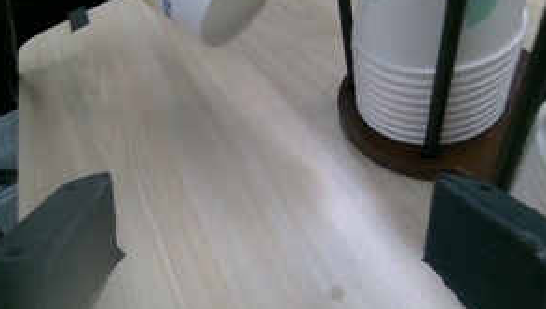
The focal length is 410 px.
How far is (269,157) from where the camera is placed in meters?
0.238

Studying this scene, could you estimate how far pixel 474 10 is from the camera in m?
0.157

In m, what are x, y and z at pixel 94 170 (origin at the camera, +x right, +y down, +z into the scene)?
(-0.121, 0.011, 0.262)

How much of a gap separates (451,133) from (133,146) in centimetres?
19.3

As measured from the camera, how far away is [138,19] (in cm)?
39.3

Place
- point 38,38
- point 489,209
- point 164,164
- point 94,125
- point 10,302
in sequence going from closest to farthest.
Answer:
point 10,302 → point 489,209 → point 164,164 → point 94,125 → point 38,38

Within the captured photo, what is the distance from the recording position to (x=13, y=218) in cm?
112.7

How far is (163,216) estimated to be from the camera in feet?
0.736

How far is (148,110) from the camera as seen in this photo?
29.2cm

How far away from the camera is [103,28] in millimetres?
398

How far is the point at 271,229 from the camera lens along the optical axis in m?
0.205

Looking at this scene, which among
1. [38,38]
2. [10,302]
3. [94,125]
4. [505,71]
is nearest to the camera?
[10,302]

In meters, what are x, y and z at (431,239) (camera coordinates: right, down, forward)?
(0.037, 0.020, 0.099)

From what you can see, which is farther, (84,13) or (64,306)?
(84,13)

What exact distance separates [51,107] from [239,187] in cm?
20.1

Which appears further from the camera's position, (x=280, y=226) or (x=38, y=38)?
(x=38, y=38)

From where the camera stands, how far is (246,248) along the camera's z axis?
20.1 centimetres

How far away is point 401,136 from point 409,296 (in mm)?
77

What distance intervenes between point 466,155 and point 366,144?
4.6 cm

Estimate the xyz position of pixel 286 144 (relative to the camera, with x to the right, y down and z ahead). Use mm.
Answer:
(7, -6, 243)

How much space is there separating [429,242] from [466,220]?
0.016 m

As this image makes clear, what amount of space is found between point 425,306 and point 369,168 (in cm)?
7.5
